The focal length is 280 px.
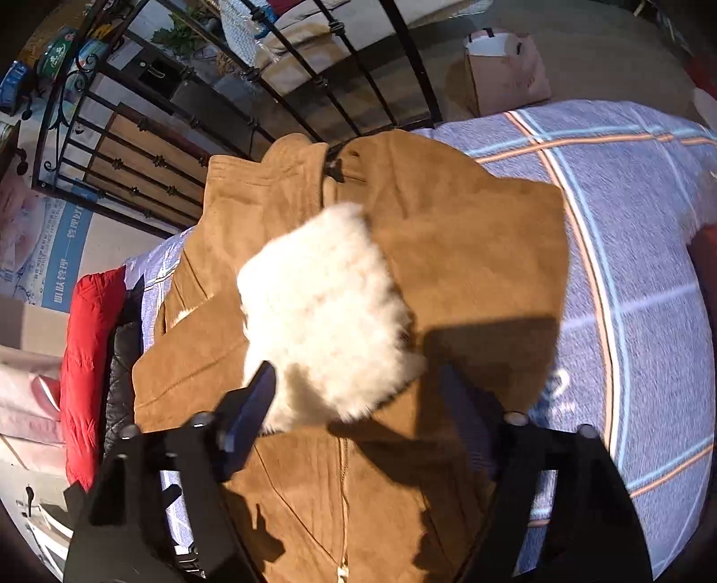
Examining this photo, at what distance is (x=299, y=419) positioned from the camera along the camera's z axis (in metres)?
0.146

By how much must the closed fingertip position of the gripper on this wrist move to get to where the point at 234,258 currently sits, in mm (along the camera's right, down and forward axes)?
(-125, -68, 124)

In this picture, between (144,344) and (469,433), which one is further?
(144,344)

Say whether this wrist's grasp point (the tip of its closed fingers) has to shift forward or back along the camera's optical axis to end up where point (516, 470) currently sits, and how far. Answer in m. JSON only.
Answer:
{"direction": "back", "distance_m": 0.080}

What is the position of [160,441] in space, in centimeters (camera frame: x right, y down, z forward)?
(-6.5, 5.0, 6.2)

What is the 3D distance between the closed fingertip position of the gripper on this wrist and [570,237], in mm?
208

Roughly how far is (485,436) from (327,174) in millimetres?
224

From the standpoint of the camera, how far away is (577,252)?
7.01 inches

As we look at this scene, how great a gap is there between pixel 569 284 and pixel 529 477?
0.195 meters

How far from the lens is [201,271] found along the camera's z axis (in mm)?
282

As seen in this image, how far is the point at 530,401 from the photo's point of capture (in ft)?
0.434

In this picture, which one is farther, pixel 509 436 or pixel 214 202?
pixel 214 202

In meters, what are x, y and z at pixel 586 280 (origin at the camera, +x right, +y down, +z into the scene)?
(0.191, -0.008, 0.171)

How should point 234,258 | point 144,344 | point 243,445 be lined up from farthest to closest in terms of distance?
point 144,344
point 234,258
point 243,445

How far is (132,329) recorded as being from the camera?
0.479 metres

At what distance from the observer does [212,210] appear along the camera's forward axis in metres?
0.266

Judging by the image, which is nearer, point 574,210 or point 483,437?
point 483,437

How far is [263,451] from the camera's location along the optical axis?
23.6 centimetres

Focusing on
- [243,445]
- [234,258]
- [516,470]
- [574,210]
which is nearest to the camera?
[516,470]

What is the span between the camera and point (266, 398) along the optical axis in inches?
3.98

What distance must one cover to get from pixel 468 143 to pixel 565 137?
11.2cm

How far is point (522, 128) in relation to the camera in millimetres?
217

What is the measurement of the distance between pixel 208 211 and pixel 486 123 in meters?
0.328

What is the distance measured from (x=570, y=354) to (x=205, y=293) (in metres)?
0.363

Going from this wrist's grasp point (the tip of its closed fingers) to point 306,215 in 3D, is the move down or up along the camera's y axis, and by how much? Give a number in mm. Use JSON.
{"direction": "up", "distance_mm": 99}

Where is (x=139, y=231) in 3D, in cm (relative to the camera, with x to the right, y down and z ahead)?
(-111.6, -29.9, 104.2)

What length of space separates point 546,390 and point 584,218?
0.503 ft
